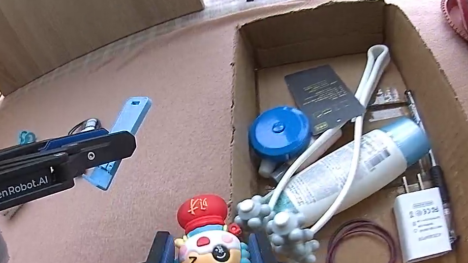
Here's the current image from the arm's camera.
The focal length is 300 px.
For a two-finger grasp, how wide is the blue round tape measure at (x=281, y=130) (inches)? 2.0 in.
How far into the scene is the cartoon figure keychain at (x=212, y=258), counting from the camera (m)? 0.107 m.
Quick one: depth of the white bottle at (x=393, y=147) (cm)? 19.5 cm.
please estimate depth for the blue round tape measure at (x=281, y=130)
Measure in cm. 23.8 cm.
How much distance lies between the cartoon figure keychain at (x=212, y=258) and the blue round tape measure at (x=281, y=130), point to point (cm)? 15.4 cm.
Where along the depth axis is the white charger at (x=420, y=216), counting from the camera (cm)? 16.7 cm.
